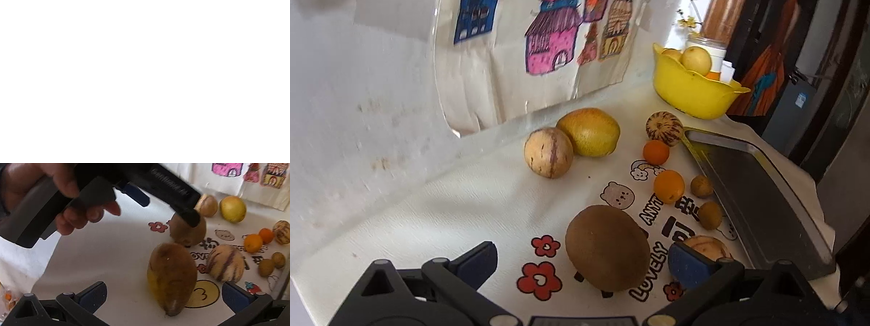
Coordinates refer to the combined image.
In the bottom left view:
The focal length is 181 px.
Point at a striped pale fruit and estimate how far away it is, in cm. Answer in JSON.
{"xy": [226, 266], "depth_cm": 20.4}
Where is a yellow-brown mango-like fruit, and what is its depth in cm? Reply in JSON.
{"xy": [172, 276], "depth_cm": 16.3}
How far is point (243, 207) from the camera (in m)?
0.335
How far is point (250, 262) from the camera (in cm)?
27.1
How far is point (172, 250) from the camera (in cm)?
17.7
